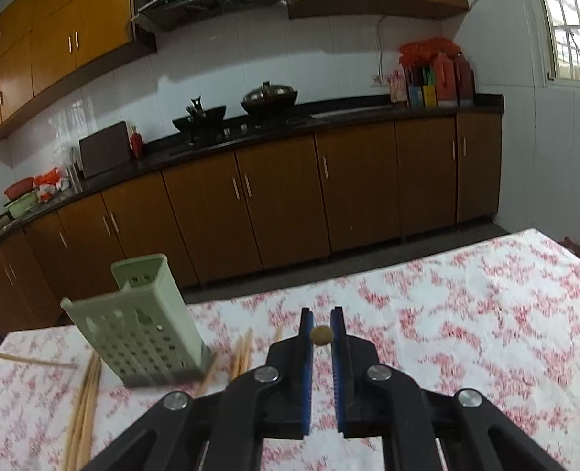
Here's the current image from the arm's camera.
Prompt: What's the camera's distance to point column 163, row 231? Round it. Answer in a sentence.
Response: In this image, the depth of point column 163, row 231 is roughly 58 inches.

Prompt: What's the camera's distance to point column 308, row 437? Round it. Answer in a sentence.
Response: In this image, the depth of point column 308, row 437 is roughly 9 inches.

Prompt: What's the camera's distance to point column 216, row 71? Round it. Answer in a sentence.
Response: In this image, the depth of point column 216, row 71 is roughly 65 inches.

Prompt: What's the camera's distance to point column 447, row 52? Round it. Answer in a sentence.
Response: In this image, the depth of point column 447, row 52 is roughly 56 inches.

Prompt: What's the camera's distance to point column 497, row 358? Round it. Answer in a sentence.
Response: In this image, the depth of point column 497, row 358 is roughly 10 inches.

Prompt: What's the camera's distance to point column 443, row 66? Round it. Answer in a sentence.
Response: In this image, the depth of point column 443, row 66 is roughly 54 inches.

